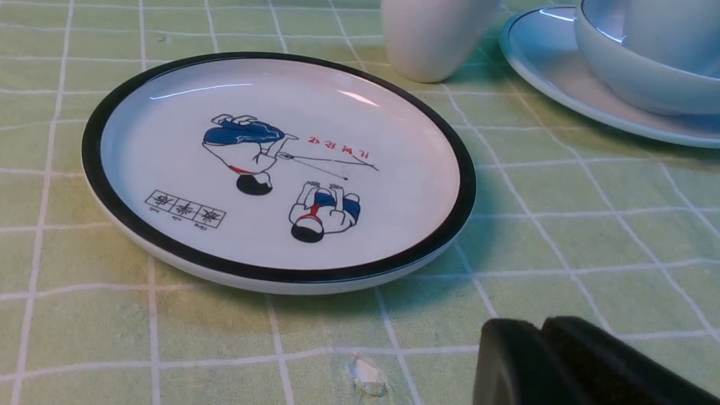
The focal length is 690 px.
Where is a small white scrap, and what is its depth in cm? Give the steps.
Pixel: (369, 380)
Opposite edges: (348, 367), (387, 388)
Size in the image = √((387 − 348)² + (388 − 367)²) = 44 px
Actual size ≈ 1.6 cm
Depth = focal length × actual size ÷ size in the image = 690 × 1.6 ÷ 44 = 25.1 cm
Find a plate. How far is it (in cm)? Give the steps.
Pixel: (278, 171)
Opposite edges: (82, 145), (473, 201)
Size in the image = √((473 − 82)² + (201 − 145)²) = 395 px
Actual size ≈ 18.2 cm
Depth = focal length × actual size ÷ size in the image = 690 × 18.2 ÷ 395 = 31.8 cm
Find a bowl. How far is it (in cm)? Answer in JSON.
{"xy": [669, 91], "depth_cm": 40.0}
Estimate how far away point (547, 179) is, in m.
0.38
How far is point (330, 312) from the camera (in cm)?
28.4
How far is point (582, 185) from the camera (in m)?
0.38
